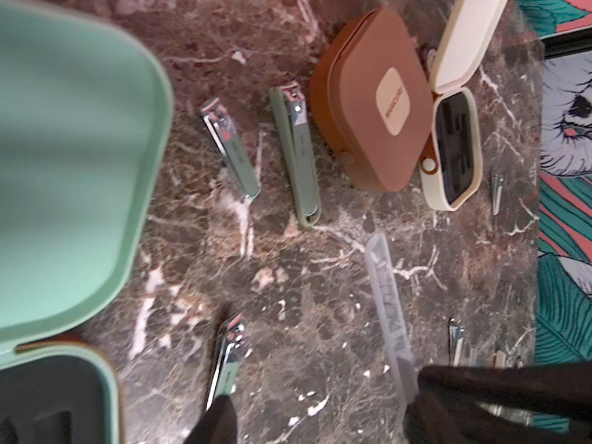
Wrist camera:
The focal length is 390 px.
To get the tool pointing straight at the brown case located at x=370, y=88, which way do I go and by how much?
3.5 cm to the right; 2.6 cm up
